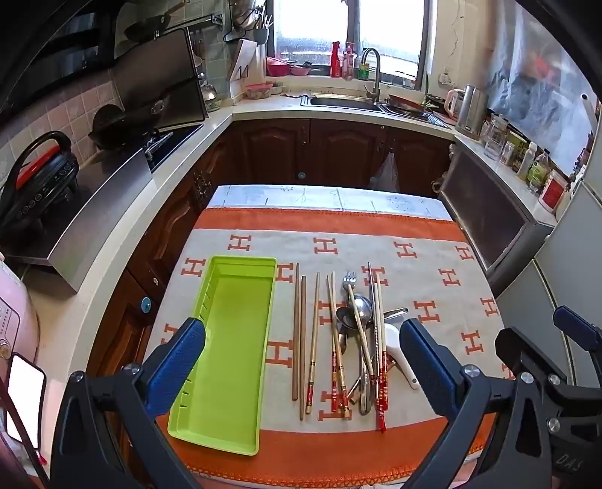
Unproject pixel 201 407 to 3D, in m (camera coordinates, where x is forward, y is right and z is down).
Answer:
(0.256, -0.139, 0.217)

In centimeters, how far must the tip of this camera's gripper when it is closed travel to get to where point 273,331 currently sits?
23.5

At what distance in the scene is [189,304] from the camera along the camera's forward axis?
370 millimetres

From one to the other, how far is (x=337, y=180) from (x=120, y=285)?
3.365 ft

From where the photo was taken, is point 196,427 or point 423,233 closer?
point 196,427

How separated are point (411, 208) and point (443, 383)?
588mm

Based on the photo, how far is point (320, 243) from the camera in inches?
18.49

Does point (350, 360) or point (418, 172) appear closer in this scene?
point (350, 360)

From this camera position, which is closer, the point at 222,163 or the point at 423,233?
the point at 423,233

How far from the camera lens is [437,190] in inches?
42.52

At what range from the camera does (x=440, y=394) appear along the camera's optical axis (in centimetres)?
6.5

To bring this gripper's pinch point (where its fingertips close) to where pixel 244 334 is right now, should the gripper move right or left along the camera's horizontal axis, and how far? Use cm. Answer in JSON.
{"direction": "left", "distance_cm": 8.5}

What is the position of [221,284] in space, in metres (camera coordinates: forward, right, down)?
(0.397, -0.140, 0.051)

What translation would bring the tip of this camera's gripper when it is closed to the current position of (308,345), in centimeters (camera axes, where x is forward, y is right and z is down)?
(20.1, 1.4, 10.1)

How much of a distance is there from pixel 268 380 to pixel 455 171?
117.0 cm

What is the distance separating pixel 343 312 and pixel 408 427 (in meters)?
0.21

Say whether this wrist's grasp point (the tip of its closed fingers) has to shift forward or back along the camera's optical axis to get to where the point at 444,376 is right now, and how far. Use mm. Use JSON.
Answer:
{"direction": "back", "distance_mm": 65}

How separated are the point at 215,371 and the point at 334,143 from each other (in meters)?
1.00

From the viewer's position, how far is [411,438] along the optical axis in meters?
0.23

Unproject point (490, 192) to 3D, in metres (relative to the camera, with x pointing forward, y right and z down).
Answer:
(0.670, 0.763, -0.251)

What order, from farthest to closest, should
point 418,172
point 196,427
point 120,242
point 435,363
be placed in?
point 418,172
point 120,242
point 196,427
point 435,363

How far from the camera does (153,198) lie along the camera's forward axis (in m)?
0.42

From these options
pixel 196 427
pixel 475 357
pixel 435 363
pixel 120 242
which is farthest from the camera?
pixel 120 242

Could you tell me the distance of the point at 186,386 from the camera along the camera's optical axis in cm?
25.8

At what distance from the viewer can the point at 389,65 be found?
105.4cm

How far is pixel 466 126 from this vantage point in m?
0.83

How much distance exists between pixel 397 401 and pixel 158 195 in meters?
0.61
